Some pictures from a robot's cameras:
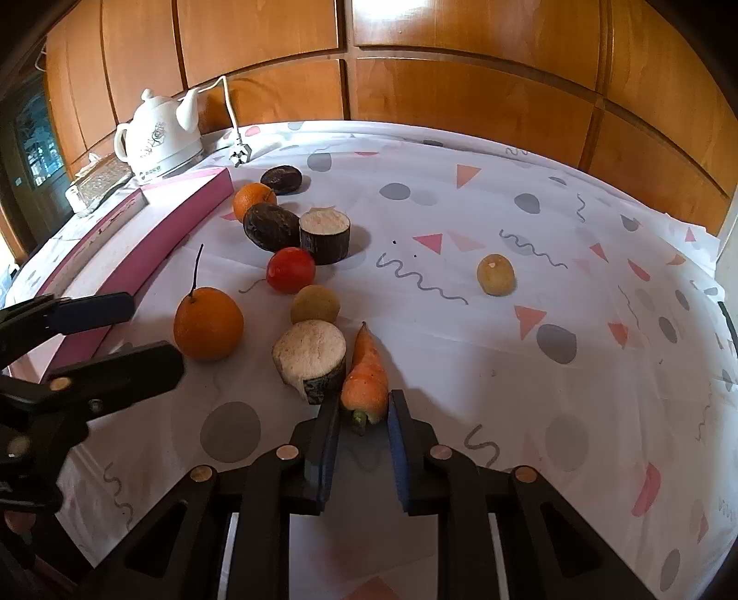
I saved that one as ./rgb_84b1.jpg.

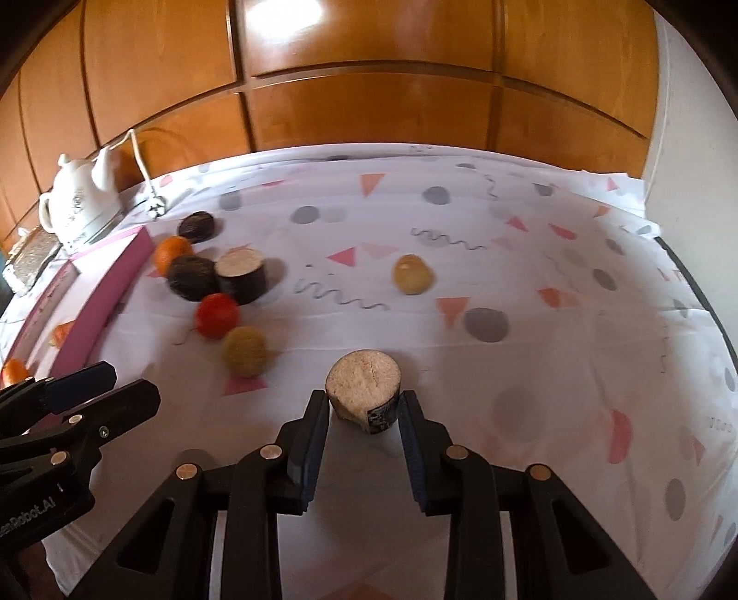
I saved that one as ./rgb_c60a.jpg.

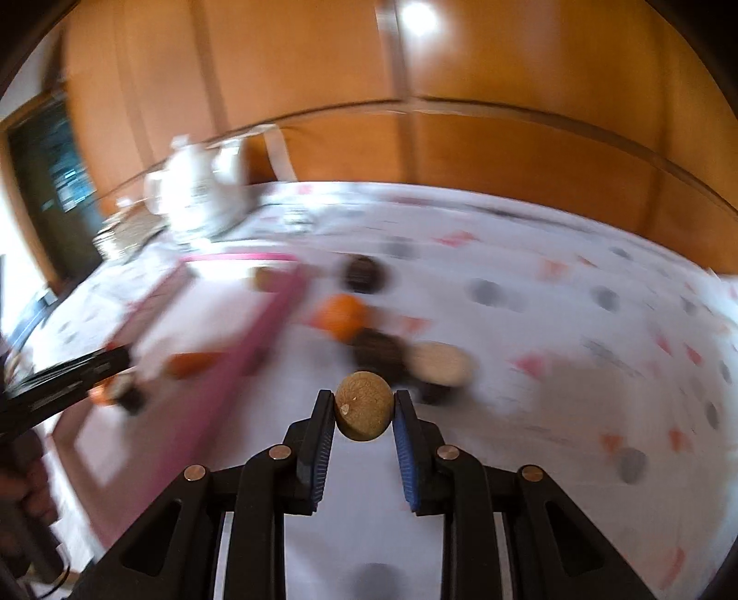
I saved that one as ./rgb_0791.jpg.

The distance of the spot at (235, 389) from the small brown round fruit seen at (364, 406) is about 0.131 m.
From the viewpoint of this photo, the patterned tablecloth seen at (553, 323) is 0.216 m away.
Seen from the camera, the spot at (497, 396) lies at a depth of 0.179 m.
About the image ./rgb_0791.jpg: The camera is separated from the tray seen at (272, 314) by 0.231 m.
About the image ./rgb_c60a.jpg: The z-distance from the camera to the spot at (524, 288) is 0.191 m.
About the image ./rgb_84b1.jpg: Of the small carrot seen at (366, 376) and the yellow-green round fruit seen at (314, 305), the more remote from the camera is the yellow-green round fruit.
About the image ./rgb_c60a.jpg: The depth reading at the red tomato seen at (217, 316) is 0.159 m.
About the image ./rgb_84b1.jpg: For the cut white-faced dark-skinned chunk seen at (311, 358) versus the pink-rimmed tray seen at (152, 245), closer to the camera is the cut white-faced dark-skinned chunk.
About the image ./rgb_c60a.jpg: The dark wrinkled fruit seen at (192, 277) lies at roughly 0.176 m from the camera.
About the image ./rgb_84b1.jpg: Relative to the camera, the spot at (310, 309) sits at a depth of 0.144 m.
